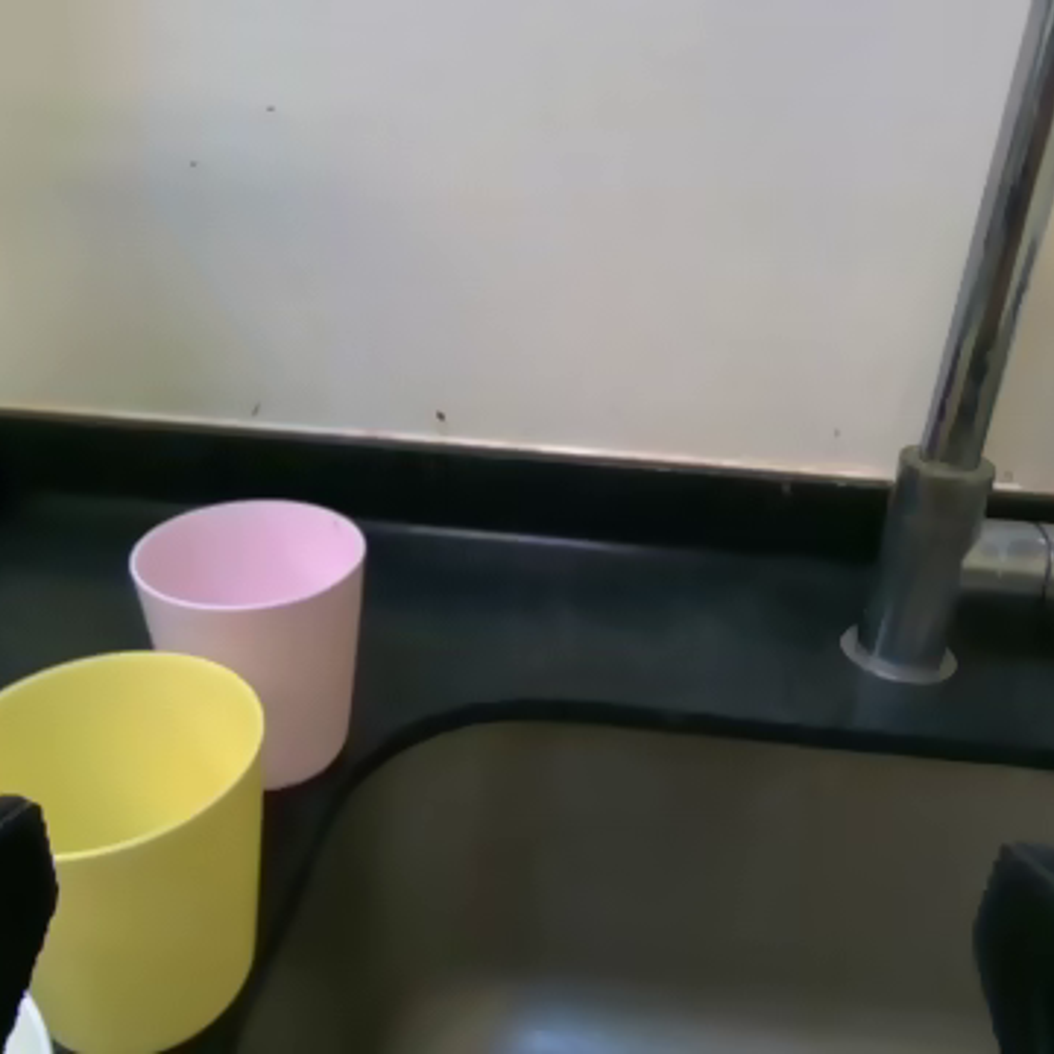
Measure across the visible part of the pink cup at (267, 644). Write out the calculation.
Physical span ≈ 6.3 cm
Edges: (156, 644), (355, 644)
Span in pixels = 355 - 156 = 199 px
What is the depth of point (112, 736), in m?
0.264
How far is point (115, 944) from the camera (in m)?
0.216
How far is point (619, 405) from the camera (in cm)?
49.1
